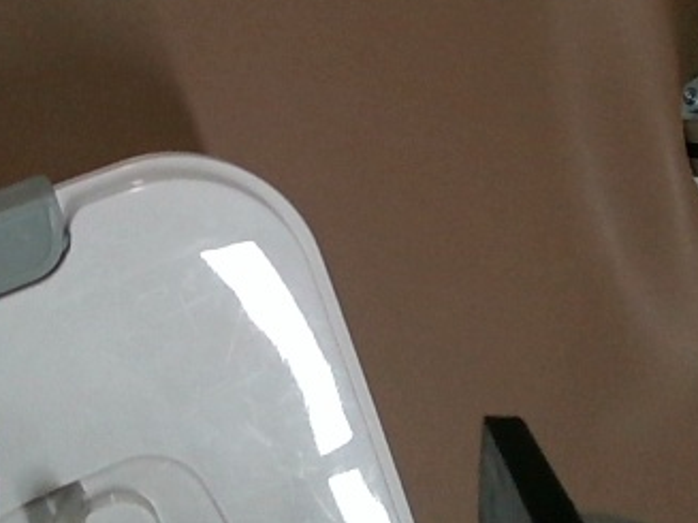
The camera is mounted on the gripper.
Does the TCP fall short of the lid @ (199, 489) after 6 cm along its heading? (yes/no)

Yes

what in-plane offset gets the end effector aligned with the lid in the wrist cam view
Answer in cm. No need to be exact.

left by 2 and down by 8

